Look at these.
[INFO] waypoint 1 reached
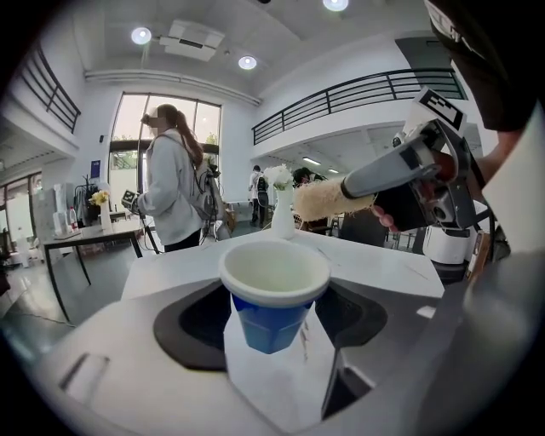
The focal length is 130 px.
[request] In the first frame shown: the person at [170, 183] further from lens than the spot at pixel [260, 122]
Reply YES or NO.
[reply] NO.
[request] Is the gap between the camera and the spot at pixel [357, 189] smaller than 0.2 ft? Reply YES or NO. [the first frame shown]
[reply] NO.
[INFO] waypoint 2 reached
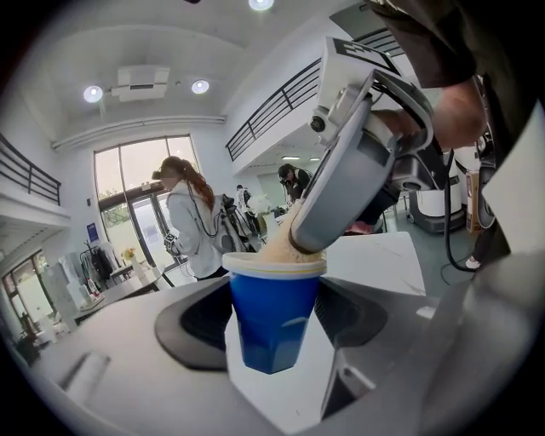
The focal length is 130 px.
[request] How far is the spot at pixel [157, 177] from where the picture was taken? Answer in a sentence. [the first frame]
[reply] Looking through the camera, the spot at pixel [157, 177] is about 1.5 ft away.
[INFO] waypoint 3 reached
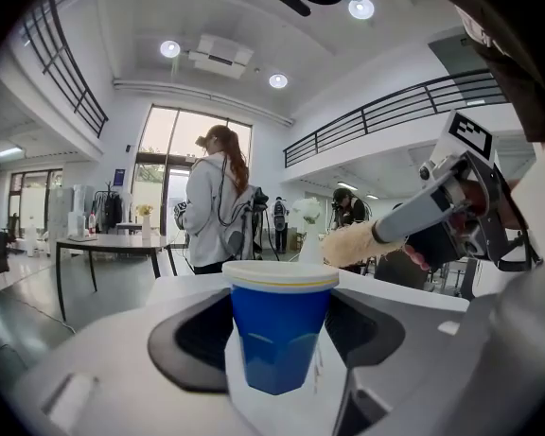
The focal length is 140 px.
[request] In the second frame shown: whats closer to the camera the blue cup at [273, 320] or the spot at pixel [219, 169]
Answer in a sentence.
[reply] Comparing the blue cup at [273, 320] and the spot at pixel [219, 169], the smaller distance from the camera belongs to the blue cup at [273, 320].
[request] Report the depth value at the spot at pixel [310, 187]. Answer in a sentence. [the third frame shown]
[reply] The depth of the spot at pixel [310, 187] is 19.1 ft.
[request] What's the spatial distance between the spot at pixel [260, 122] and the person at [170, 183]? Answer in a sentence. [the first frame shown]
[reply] Taking depth into account, the spot at pixel [260, 122] and the person at [170, 183] are 16.1 ft apart.
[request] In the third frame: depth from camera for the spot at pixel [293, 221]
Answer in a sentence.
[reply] From the lens, the spot at pixel [293, 221] is about 17.8 ft away.
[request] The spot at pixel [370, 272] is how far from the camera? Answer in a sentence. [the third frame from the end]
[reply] The spot at pixel [370, 272] appears at a camera distance of 0.9 ft.
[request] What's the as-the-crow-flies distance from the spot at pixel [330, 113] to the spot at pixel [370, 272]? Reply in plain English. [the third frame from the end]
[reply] Straight-line distance, the spot at pixel [330, 113] to the spot at pixel [370, 272]: 11.5 ft.
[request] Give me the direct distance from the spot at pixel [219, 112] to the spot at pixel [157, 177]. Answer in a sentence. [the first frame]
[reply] The 3D distance between the spot at pixel [219, 112] and the spot at pixel [157, 177] comes to 16.8 ft.
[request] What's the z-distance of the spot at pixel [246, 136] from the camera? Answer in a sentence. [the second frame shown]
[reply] The camera is separated from the spot at pixel [246, 136] by 13.1 ft.
